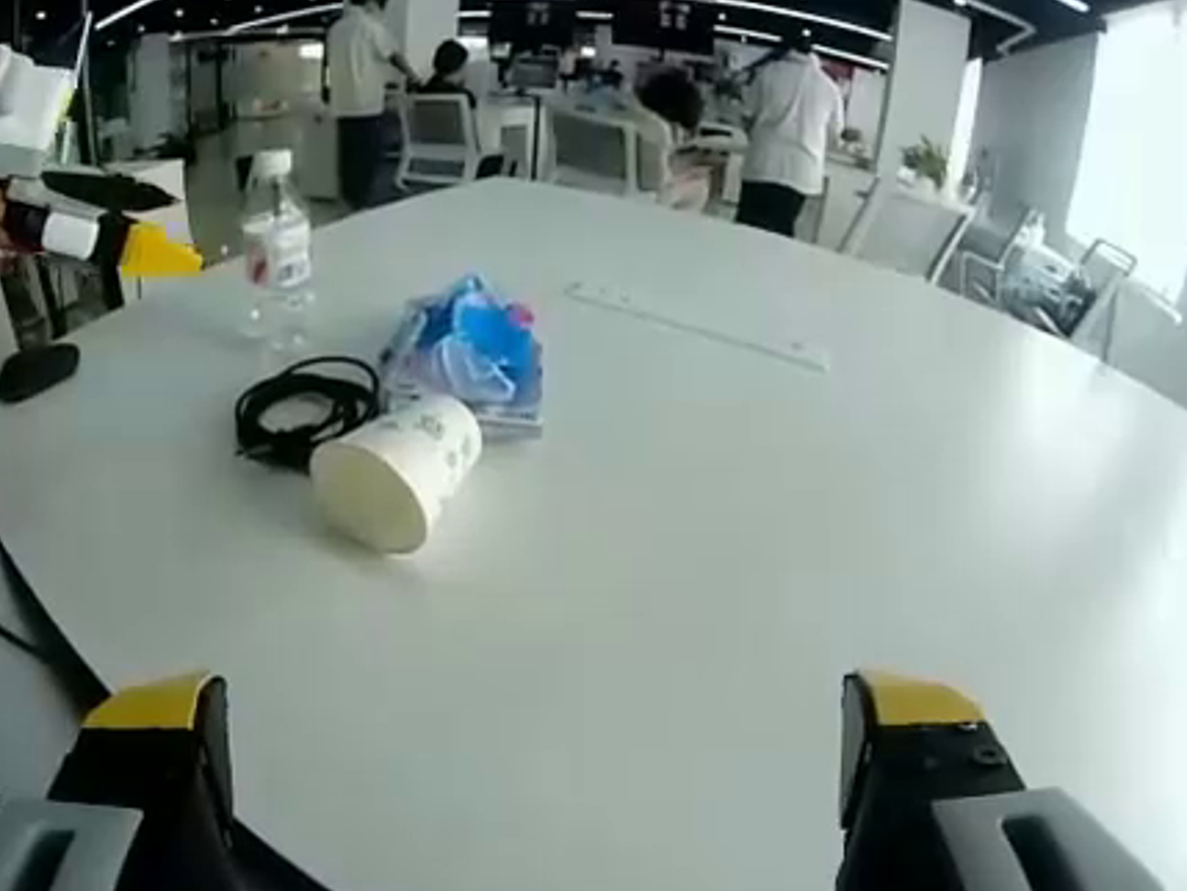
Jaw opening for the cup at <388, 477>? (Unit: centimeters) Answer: ~6.6 cm
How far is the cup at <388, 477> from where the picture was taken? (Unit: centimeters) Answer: ~28.3 cm
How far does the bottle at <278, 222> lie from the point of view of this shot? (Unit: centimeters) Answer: ~44.2 cm
